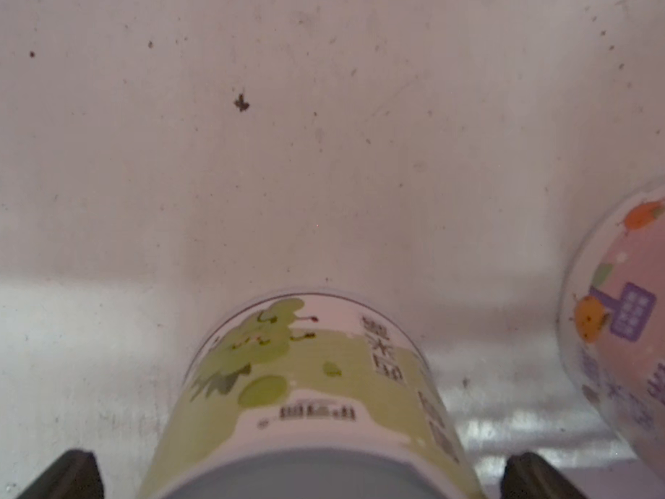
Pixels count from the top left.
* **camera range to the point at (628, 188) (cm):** 13
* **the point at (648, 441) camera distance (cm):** 11
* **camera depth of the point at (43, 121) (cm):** 12
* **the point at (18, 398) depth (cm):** 14
